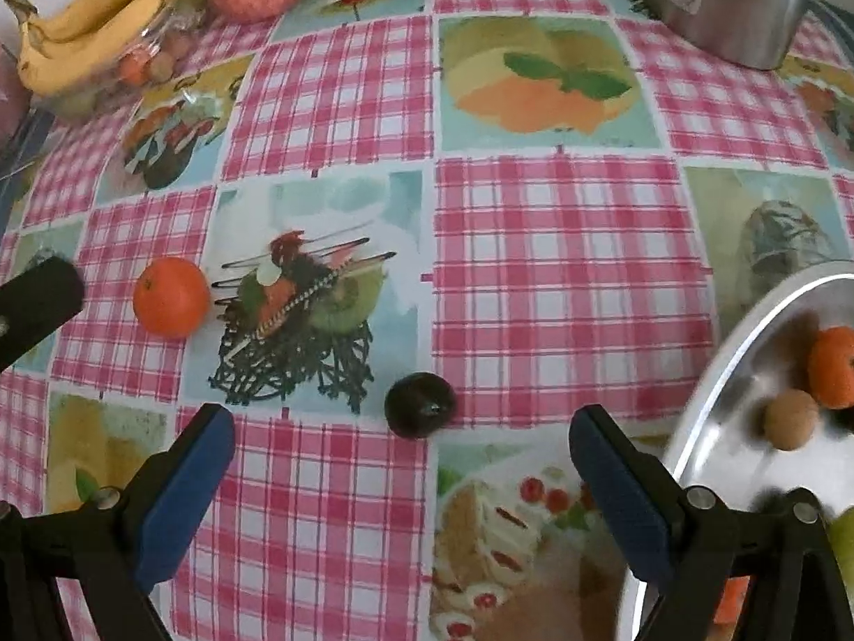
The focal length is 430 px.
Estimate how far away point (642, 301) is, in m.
0.155
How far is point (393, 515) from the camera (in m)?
0.149
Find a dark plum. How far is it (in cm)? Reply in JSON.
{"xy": [420, 406], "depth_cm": 14.2}
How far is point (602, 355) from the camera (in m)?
0.153
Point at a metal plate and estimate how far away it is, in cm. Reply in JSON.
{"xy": [750, 326], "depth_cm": 11.3}
